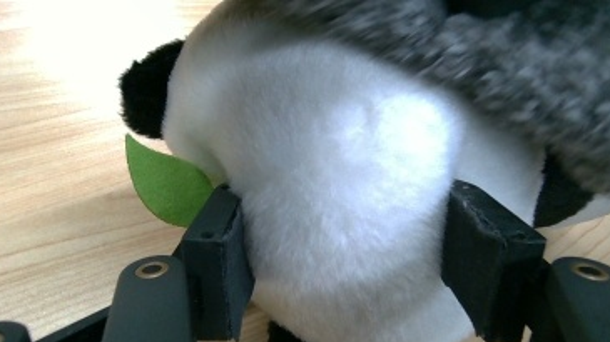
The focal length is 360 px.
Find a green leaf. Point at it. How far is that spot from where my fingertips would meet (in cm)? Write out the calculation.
Where the fingertips would meet: at (338, 224), depth ≈ 11.4 cm
Green leaf: at (166, 181), depth ≈ 11.4 cm
Ahead = object depth − fingertip depth = 11.4 − 11.4 = 0.0 cm
Right of the fingertips ≈ -5.4 cm
Down from the fingertips ≈ -1.4 cm
Total distance = √(ahead² + right² + down²) = √(0.0² + (-5.4)² + (-1.4)²) = 5.6 cm
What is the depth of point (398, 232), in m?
0.094
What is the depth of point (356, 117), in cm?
8.9
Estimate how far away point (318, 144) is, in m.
0.091
